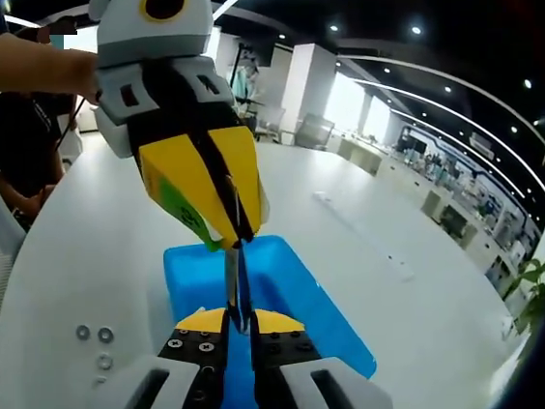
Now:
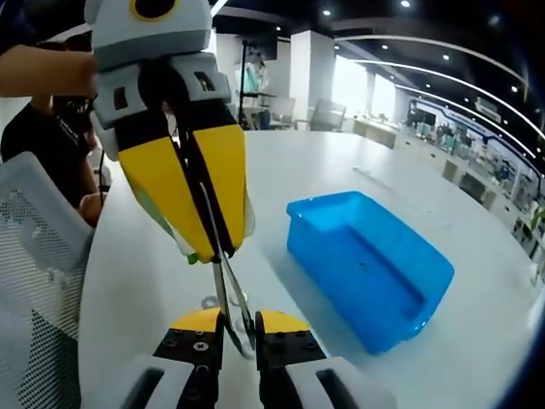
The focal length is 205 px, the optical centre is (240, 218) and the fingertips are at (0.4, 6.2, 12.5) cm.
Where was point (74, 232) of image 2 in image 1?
[8, 234]
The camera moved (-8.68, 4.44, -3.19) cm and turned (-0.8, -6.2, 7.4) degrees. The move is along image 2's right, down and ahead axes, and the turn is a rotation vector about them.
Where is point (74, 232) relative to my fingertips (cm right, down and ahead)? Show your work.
Same point in image 1: (8, 234)
Lens distortion: too large to triangulate
Depth ≈ 20.8 cm
Right of the camera ≈ -22.2 cm
Down from the camera ≈ 1.8 cm
Offset = (right, down, depth) - fingertips = (-22.2, 1.8, 20.8) - (0.4, 6.2, 12.5) = (-22.6, -4.4, 8.3) cm
Would closing now pinch that exact spot? no
